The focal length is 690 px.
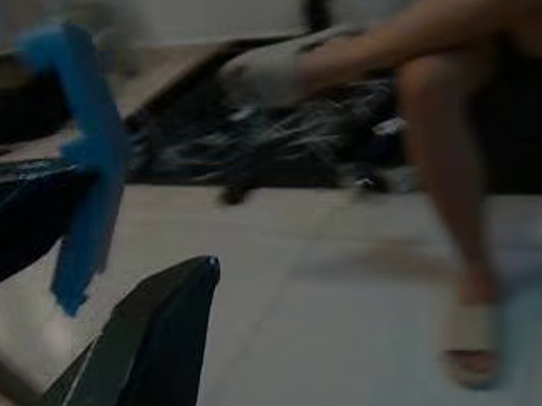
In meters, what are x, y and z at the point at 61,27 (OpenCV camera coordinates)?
(-0.062, -0.053, 0.217)

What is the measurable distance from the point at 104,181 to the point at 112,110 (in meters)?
0.023

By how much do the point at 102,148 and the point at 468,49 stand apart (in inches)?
36.67

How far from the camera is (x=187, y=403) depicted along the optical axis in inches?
3.87

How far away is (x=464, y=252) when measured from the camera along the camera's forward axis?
1.190m

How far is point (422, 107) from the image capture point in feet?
3.556

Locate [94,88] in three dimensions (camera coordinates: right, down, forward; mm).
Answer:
(-54, -35, 220)

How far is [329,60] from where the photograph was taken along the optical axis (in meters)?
1.127

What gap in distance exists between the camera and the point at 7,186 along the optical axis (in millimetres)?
207

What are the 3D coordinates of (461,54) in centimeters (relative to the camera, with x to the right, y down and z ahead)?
(29.8, -23.4, 104.7)

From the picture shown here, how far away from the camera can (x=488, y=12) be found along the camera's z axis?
38.48 inches

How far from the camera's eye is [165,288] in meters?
0.103

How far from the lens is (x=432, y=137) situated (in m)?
1.102

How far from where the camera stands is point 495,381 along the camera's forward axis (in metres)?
1.103
